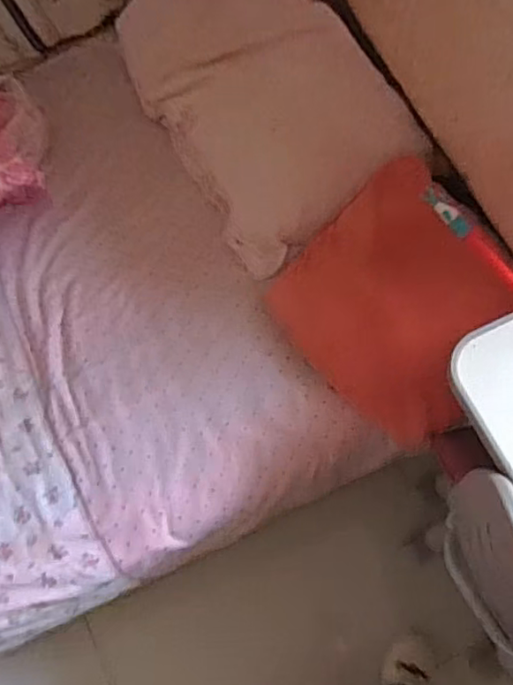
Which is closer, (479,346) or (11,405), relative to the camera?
(479,346)

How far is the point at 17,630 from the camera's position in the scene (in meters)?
0.911

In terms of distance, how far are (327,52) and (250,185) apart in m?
0.264

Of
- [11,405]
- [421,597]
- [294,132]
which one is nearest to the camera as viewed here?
[11,405]

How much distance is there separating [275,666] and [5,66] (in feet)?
4.727

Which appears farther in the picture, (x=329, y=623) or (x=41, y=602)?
(x=329, y=623)

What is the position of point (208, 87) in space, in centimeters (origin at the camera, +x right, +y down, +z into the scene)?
(-8.0, -45.8, 120.8)

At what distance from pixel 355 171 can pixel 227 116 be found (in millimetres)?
280

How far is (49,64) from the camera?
4.246 feet

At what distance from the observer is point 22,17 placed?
1.268 meters

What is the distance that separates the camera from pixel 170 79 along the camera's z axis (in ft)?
4.049

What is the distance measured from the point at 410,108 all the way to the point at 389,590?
116.1cm

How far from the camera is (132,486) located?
0.931 metres

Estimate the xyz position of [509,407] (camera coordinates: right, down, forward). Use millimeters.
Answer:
(329, 84, 732)

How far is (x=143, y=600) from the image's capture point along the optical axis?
1.293 m

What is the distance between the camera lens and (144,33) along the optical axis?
1286 mm

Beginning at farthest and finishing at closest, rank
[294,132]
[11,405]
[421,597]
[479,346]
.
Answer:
[421,597], [294,132], [11,405], [479,346]

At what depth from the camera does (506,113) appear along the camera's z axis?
2.742 feet

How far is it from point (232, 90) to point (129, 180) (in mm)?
251

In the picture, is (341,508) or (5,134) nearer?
(5,134)

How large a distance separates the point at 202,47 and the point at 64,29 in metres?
0.270

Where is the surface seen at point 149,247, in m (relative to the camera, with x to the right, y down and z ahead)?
(-0.185, -0.160, 1.129)

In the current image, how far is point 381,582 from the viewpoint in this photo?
1.511 meters
